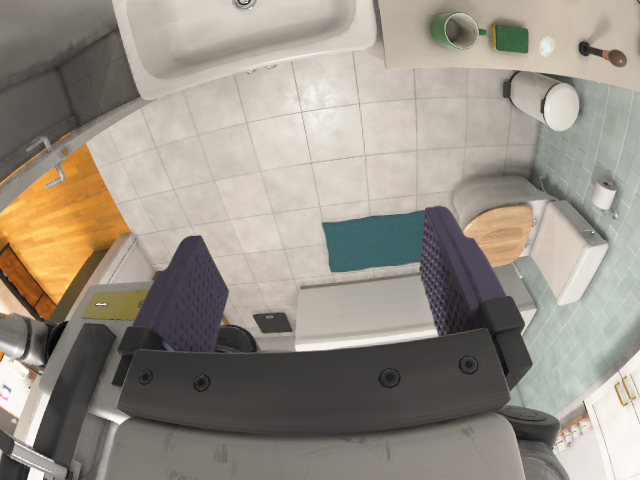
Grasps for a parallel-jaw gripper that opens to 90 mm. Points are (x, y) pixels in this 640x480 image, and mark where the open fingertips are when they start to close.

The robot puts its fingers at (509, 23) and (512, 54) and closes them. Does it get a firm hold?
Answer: Yes

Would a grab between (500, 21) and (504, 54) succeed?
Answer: Yes

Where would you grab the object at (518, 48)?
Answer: [[507, 22], [507, 54]]

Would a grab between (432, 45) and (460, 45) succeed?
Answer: No

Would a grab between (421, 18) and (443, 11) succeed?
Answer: No

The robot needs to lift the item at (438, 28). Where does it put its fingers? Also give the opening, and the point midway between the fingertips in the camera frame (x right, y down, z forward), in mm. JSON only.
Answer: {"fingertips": [[442, 47], [443, 9]], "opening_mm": 84, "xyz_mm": [250, -429, 464]}

